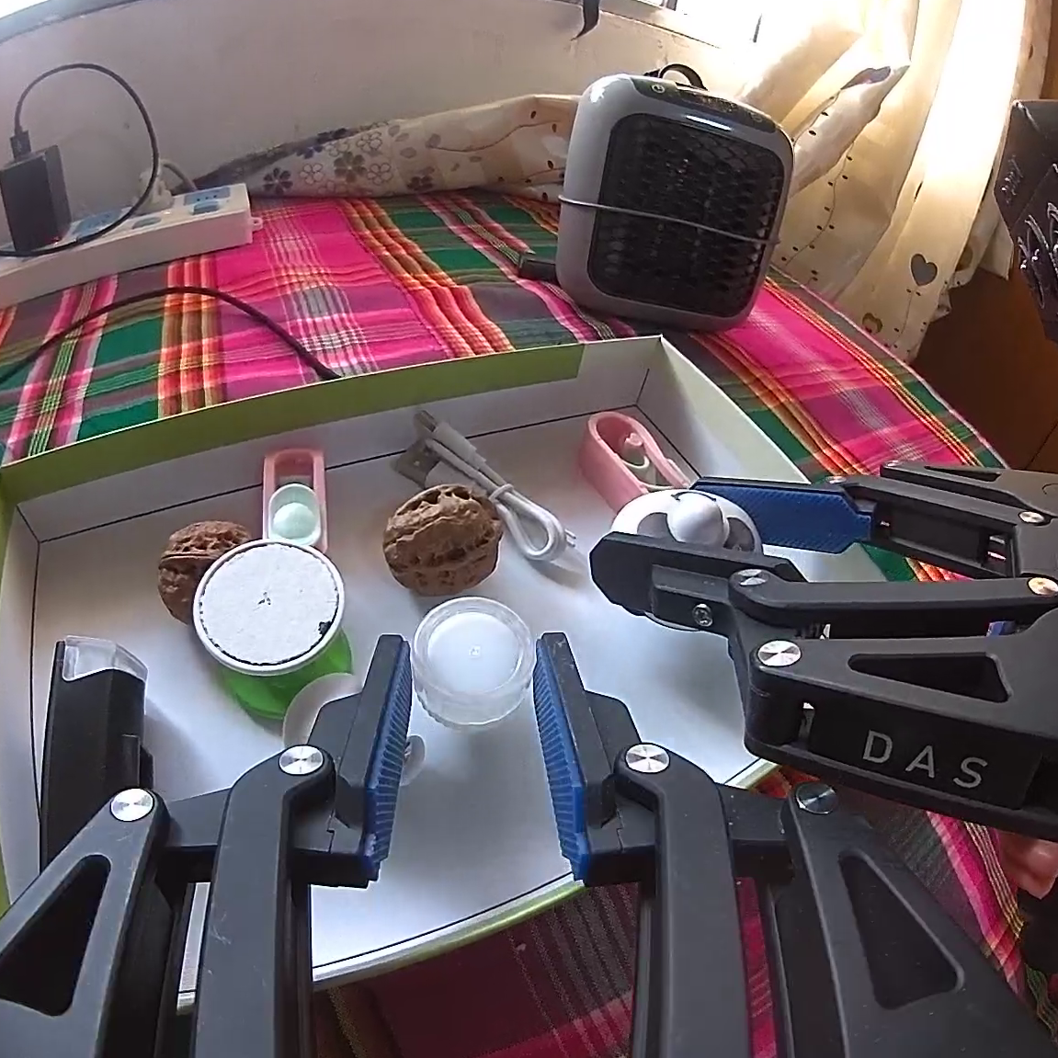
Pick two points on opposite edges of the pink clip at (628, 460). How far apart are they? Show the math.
Actual span ≈ 2.7 cm
Edge pixels: (595, 488), (655, 439)
Apparent span = √((655 - 595)² + (488 - 439)²) = 77 px
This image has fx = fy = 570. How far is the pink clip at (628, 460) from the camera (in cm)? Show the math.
Distance = focal length · actual span / apparent span = 570 · 2.7 / 77 = 20.0 cm
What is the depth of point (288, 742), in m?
0.114
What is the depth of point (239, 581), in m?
0.116
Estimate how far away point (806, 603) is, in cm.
8.6
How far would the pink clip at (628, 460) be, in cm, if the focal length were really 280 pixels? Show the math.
Distance = focal length · actual span / apparent span = 280 · 2.7 / 77 = 9.8 cm
